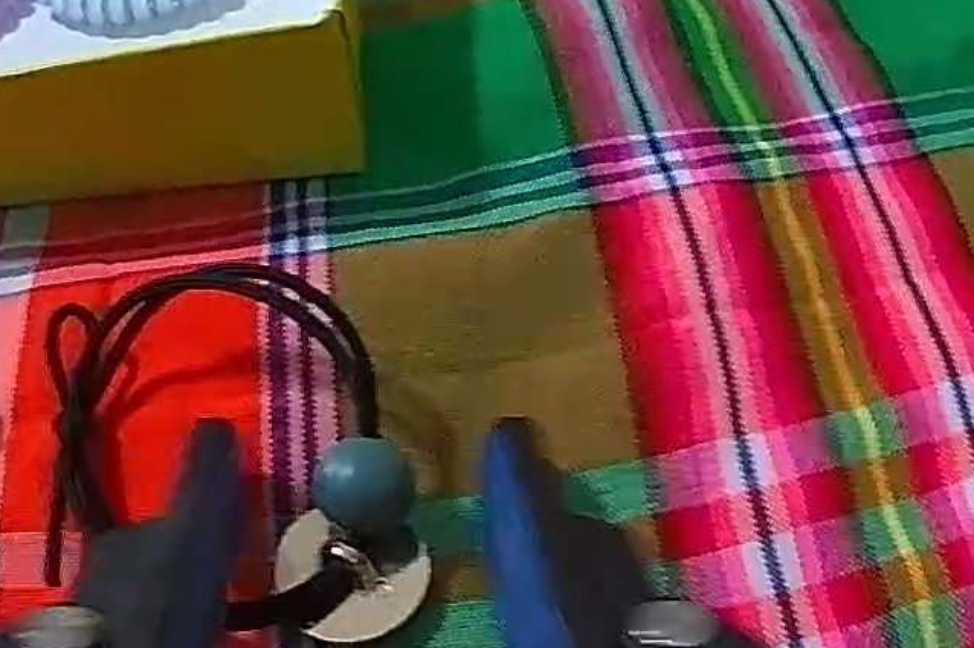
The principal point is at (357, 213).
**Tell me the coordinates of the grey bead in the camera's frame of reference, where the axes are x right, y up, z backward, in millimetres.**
[1, -34, -114]

